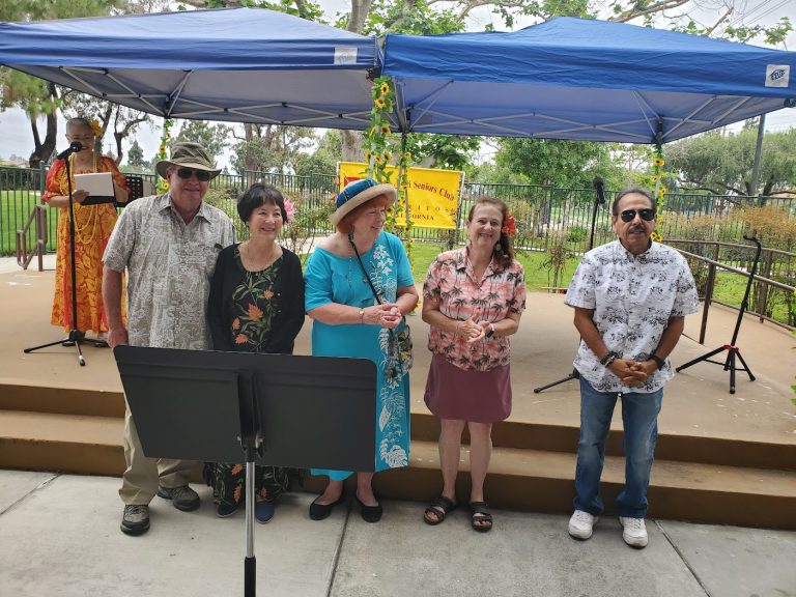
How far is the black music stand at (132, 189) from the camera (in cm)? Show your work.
Edge pixels: (129, 173), (123, 206)
Actual size across the view ~ 27.1 cm
Size in pixels = sqrt((129 - 123)**2 + (206 - 173)**2) = 34 px
Focal length ~ 590 px
Depth = focal length * actual size / size in pixels = 590 * 27.1 / 34 = 470.3 cm
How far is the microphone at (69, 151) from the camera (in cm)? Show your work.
Edge pixels: (55, 158), (81, 143)
Actual size across the view ~ 22.5 cm
Size in pixels = sqrt((81 - 55)**2 + (158 - 143)**2) = 30 px
Depth = focal length * actual size / size in pixels = 590 * 22.5 / 30 = 442.5 cm
